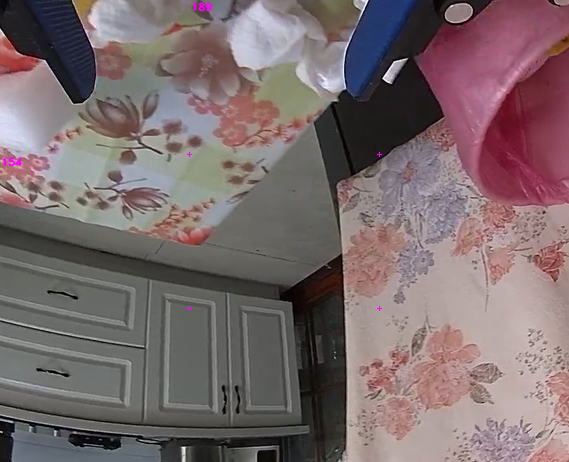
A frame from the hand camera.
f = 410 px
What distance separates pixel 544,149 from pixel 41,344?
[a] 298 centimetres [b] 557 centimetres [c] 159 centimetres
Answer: [c]
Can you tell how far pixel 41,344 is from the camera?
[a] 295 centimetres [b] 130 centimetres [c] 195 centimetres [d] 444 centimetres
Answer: [b]
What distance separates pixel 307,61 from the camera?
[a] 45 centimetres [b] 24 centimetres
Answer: [b]
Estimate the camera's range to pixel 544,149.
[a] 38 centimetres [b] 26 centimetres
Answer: [a]
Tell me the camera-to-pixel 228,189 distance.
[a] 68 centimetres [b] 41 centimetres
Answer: [b]
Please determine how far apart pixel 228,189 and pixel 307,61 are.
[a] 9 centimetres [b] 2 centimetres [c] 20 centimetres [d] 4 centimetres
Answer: [c]
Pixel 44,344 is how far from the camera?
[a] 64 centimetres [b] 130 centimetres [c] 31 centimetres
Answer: [b]
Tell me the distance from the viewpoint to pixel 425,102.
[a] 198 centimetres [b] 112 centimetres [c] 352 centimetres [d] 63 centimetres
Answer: [d]
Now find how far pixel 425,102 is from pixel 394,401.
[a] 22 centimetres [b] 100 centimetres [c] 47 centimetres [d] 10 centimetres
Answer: [c]
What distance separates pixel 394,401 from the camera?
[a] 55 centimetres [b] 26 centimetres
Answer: [a]
